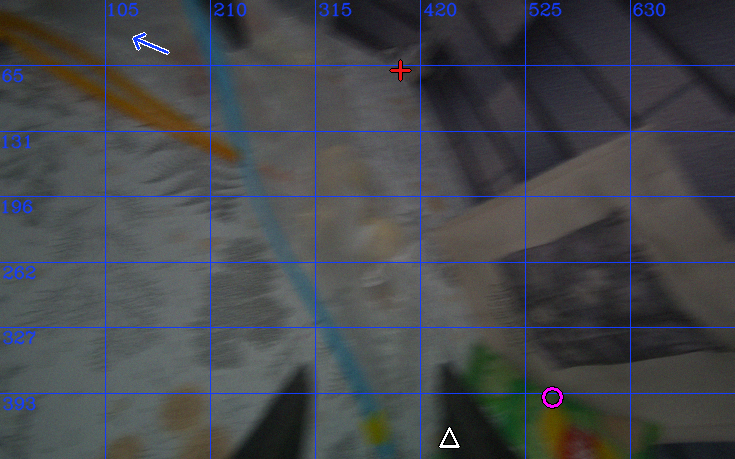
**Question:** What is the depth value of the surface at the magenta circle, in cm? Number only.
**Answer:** 31.9

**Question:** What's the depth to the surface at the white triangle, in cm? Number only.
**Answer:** 8.2

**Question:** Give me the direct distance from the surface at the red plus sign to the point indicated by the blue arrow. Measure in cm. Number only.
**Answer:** 61.4

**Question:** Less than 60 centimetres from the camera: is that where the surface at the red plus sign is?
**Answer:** nope

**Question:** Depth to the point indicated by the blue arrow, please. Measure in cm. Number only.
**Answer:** 33.6

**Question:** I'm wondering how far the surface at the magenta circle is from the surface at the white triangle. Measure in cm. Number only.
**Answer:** 33.6

